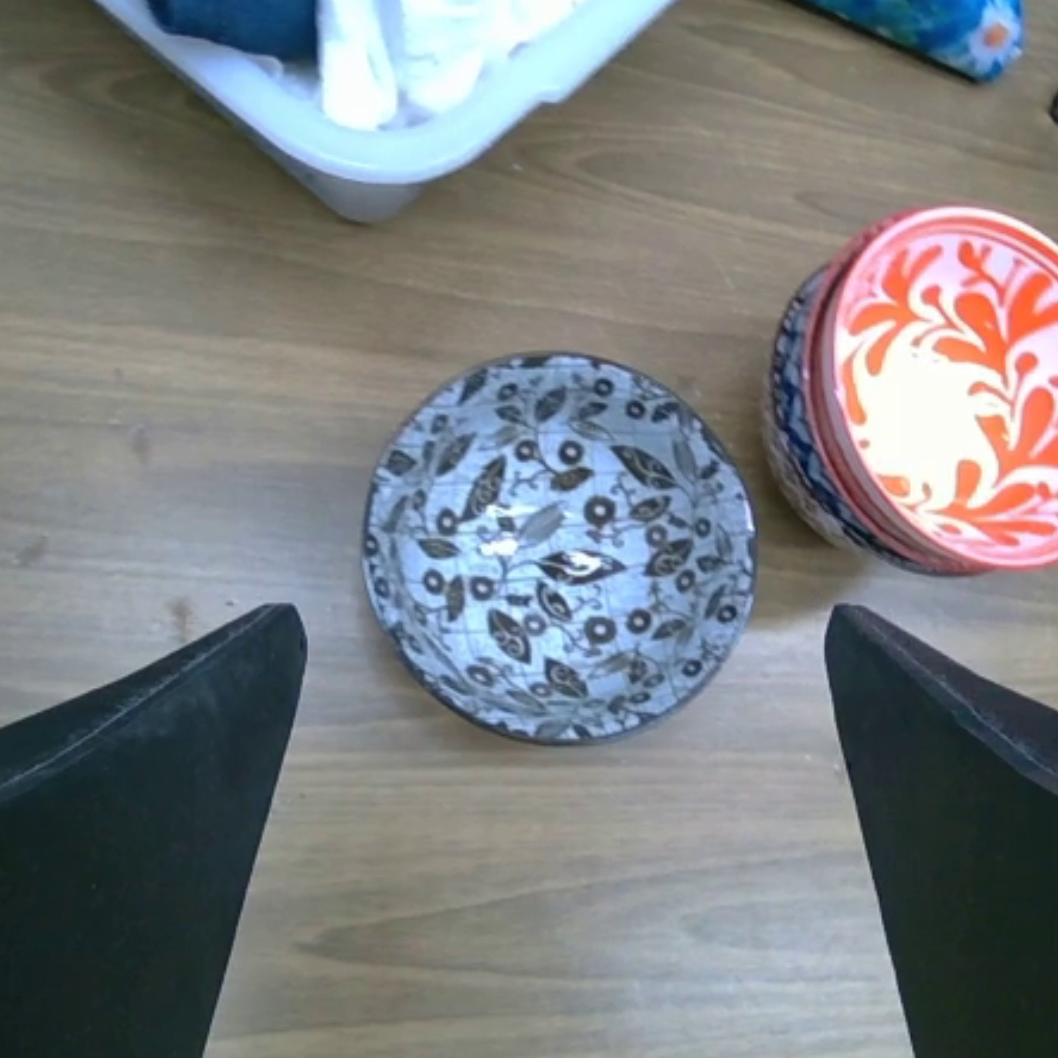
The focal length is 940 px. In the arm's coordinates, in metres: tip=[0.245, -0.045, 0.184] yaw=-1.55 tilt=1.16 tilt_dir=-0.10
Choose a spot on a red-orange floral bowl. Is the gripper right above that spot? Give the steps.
Red-orange floral bowl: at (980, 391)
Going straight down, the gripper lands at: (468, 687)
Error right in the picture ≈ 0.177 m
Error up in the picture ≈ 0.105 m
Picture right, in the arm's axes = (cos(yaw), sin(yaw)) = (cos(-1.55), sin(-1.55)) = (0.021, -1.000)
Picture up, in the arm's axes = (-sin(yaw), cos(yaw)) = (1.000, 0.021)
Move = error right × picture right + error up × picture up = 0.177 × (0.021, -1.000) + 0.105 × (1.000, 0.021) = (0.109, -0.175) m
Goal = tip + move = (0.245, -0.045) + (0.109, -0.175) = (0.354, -0.220) m
Distance to move = √(0.109² + (-0.175)²) = 0.206 m
Lined up (within 0.02 m)? 0.206 ≥ 0.02, so no
